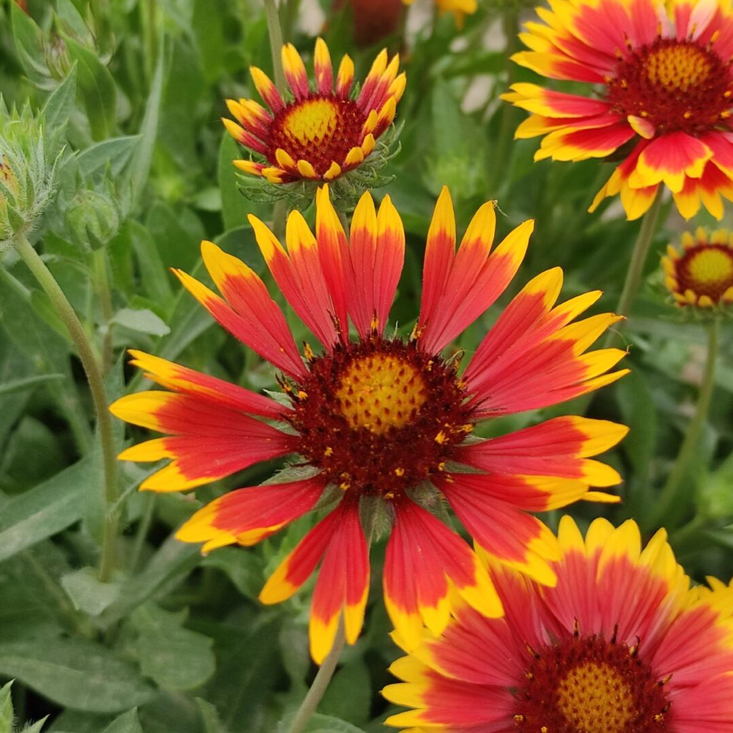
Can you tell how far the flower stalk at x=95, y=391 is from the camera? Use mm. 192
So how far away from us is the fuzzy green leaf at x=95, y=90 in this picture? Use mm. 231
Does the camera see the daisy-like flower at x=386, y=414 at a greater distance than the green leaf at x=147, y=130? No.
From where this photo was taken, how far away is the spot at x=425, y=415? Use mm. 185
